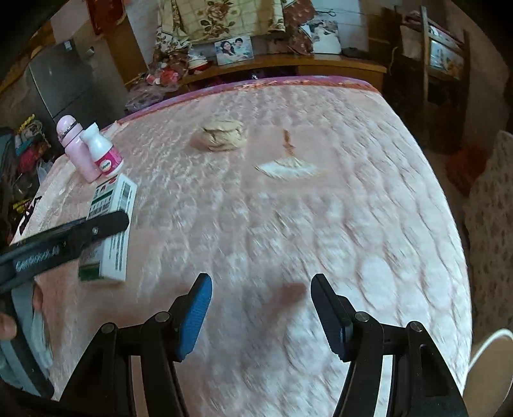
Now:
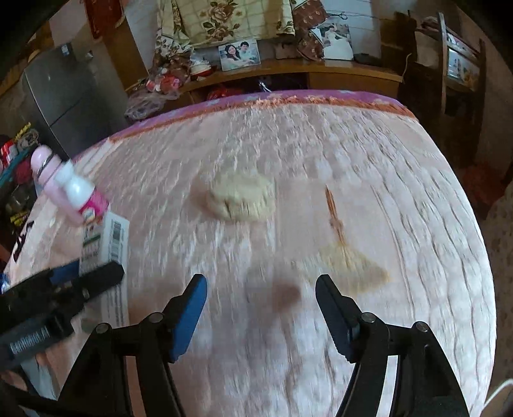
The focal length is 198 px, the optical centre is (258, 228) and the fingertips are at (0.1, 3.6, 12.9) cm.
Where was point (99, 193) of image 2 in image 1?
[116, 150]
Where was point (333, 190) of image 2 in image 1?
[289, 130]
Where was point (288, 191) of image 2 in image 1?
[258, 134]
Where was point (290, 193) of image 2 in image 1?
[259, 135]
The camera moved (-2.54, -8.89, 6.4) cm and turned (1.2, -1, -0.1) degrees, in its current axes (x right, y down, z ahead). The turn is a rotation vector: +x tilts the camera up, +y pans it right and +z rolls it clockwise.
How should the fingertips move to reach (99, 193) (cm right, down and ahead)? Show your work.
Same point in image 1: (116, 150)
Lens distortion: too large to triangulate
Estimated depth ≈ 22.1 cm
Right of the camera ≈ -23.6 cm
Down from the camera ≈ -5.1 cm
Offset = (right, down, depth) − fingertips = (-23.6, -5.1, 22.1) − (0.1, 3.6, 12.9) = (-23.7, -8.7, 9.2) cm
Would closing now pinch that exact spot? no
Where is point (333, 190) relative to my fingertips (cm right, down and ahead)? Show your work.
Same point in image 1: (289, 130)
Lens distortion: too large to triangulate
Estimated depth ≈ 17.9 cm
Right of the camera ≈ 7.3 cm
Down from the camera ≈ -3.6 cm
Offset = (right, down, depth) − fingertips = (7.3, -3.6, 17.9) − (0.1, 3.6, 12.9) = (7.2, -7.2, 5.0) cm
Would closing now pinch that exact spot? no
